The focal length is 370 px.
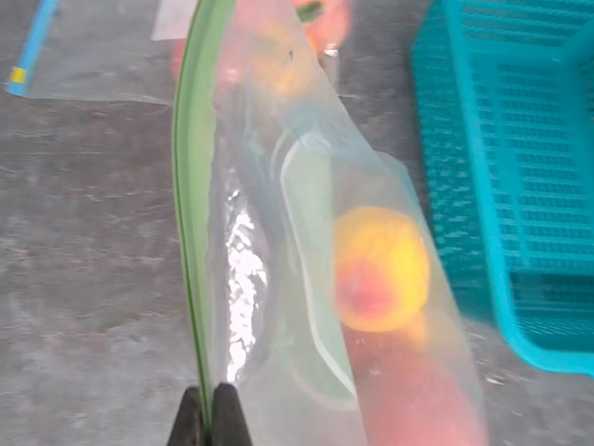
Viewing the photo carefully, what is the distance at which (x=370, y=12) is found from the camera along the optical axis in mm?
463

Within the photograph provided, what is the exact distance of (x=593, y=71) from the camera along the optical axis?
0.508 metres

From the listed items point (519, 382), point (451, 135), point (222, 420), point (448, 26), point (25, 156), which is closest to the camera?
point (222, 420)

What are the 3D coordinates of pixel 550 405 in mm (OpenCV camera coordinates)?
(220, 153, 415)

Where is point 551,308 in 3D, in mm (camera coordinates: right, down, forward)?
(236, 75, 438)

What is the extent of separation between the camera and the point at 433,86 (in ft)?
1.347

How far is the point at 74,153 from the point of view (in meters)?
0.317

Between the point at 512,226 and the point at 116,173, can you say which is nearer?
the point at 116,173

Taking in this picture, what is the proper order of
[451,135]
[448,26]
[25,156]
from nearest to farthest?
[25,156] < [448,26] < [451,135]

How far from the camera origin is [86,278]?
300 millimetres

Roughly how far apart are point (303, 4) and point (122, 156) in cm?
22.3

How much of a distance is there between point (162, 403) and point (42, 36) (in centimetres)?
35.5

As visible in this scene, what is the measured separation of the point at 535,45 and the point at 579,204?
0.176m

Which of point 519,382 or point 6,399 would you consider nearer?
point 6,399

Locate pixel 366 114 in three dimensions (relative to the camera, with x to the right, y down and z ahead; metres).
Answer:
(0.070, -0.112, 0.428)

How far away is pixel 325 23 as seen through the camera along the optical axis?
0.363 m

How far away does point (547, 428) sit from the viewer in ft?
1.340

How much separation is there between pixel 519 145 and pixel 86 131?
465 millimetres

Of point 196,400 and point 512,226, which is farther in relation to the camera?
point 512,226

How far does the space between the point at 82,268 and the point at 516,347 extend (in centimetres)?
33.0

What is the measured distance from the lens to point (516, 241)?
44.5cm

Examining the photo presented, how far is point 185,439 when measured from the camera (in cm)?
7.5

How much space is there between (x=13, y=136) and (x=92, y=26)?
0.138 metres
